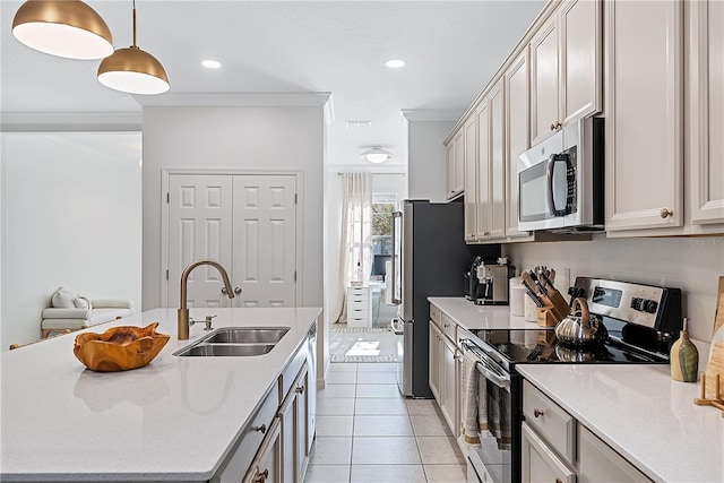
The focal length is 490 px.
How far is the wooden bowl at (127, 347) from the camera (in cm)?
164.6
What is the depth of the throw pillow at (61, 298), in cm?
653.9
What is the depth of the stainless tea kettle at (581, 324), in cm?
208.8
